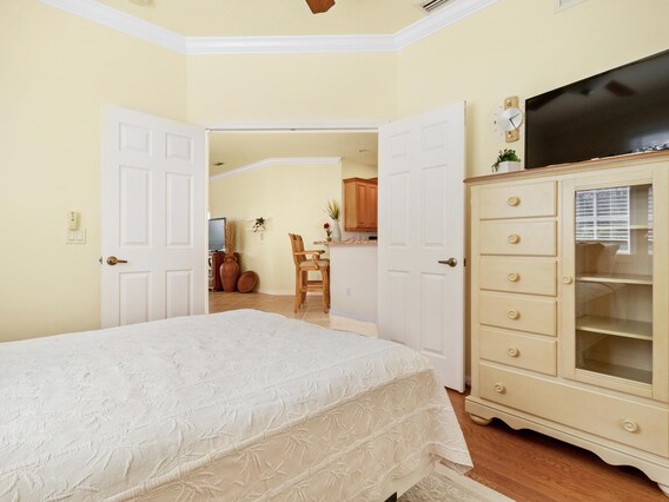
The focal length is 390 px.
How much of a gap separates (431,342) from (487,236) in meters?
1.03

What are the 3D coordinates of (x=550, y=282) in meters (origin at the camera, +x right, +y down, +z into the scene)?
(1.10, 0.16, 1.95)

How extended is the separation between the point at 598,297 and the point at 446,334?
3.62ft

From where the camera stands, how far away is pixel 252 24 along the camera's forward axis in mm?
3049

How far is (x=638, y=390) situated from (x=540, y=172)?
1097 millimetres

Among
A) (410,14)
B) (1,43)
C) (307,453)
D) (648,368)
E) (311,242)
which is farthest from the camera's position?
(311,242)

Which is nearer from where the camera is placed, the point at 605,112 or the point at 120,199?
the point at 605,112

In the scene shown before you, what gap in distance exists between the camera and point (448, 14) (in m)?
2.92

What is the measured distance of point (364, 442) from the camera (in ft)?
3.73

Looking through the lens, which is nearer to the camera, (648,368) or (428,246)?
(648,368)

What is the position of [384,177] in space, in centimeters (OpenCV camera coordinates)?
(42, -61, 319)

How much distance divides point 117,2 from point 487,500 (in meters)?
3.78

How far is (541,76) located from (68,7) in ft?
10.7

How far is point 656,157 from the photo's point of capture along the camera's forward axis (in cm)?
163

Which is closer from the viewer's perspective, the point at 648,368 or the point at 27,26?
the point at 648,368

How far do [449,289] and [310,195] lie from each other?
5.01 metres

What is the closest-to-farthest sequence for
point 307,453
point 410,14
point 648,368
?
point 307,453, point 648,368, point 410,14

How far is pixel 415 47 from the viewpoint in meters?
3.18

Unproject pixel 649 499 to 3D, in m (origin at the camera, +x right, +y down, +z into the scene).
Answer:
(1.30, 1.02, 1.58)

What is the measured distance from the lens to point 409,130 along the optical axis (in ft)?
9.86

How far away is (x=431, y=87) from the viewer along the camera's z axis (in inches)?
122

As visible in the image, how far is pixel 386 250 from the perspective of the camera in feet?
10.5

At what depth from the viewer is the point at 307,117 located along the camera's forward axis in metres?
3.34
